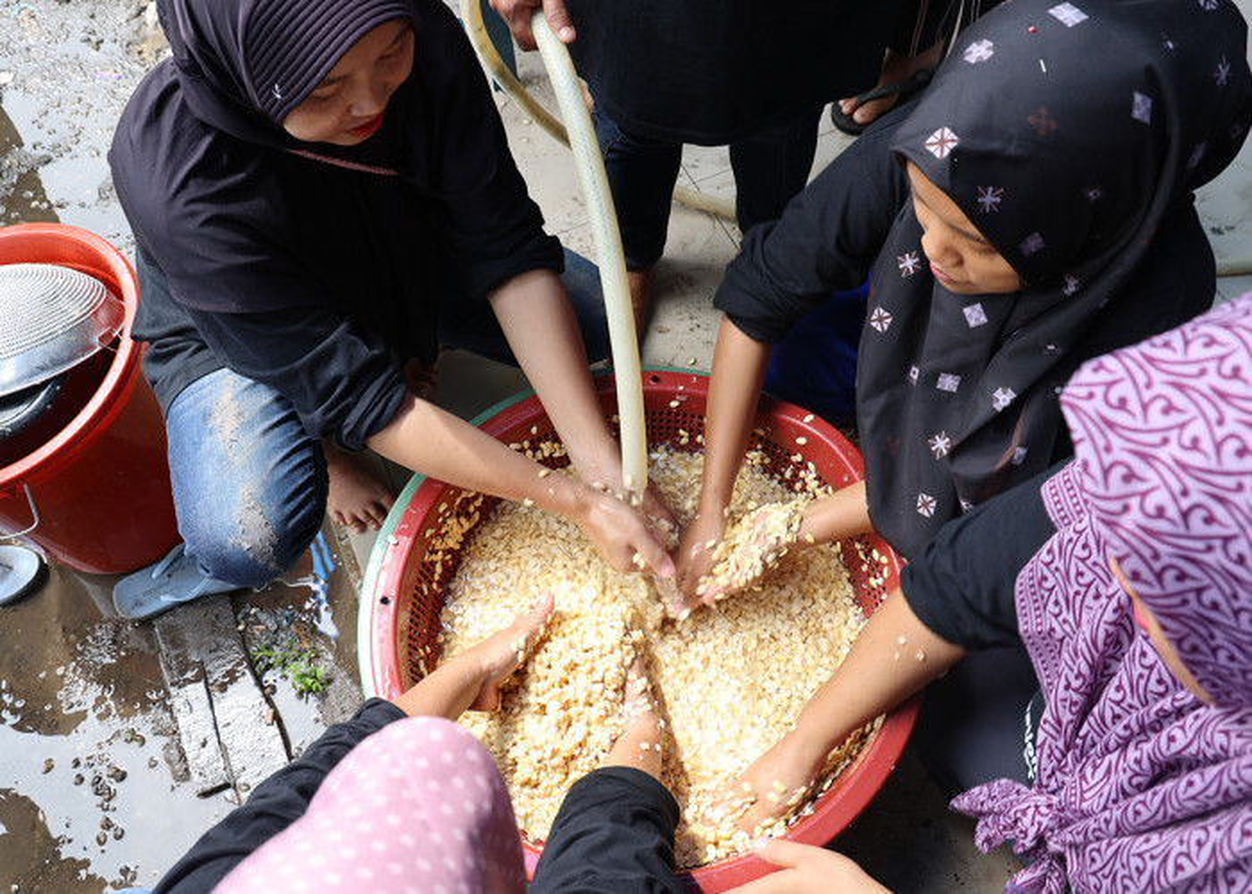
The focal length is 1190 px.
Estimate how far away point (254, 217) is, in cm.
121.9
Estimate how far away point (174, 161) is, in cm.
118.6
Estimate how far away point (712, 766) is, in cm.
137.3
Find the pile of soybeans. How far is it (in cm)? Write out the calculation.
Pixel: (684, 660)
Opposite edges: (440, 635), (870, 728)
Apparent size = √((870 − 440)² + (728 − 635)²) = 440 px
Actual size ≈ 52.6 cm
Distance = focal length × actual size ÷ apparent size = 1190 × 52.6 ÷ 440 = 142.3 cm
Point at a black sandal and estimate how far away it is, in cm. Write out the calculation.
Pixel: (879, 93)
Opposite edges: (834, 124), (938, 67)
Apparent size = √((938 − 834)² + (124 − 67)²) = 119 px
Actual size ≈ 19.7 cm
Distance = focal length × actual size ÷ apparent size = 1190 × 19.7 ÷ 119 = 197.0 cm
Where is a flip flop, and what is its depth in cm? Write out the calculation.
Pixel: (165, 587)
Opposite edges: (113, 599), (240, 587)
Apparent size = √((240 − 113)² + (599 − 587)²) = 128 px
Actual size ≈ 17.5 cm
Distance = focal length × actual size ÷ apparent size = 1190 × 17.5 ÷ 128 = 162.7 cm
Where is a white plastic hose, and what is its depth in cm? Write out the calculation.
Pixel: (603, 254)
Opposite edges: (542, 11), (639, 501)
Apparent size = √((639 − 542)² + (501 − 11)²) = 500 px
Actual size ≈ 52.1 cm
Distance = focal length × actual size ÷ apparent size = 1190 × 52.1 ÷ 500 = 124.0 cm
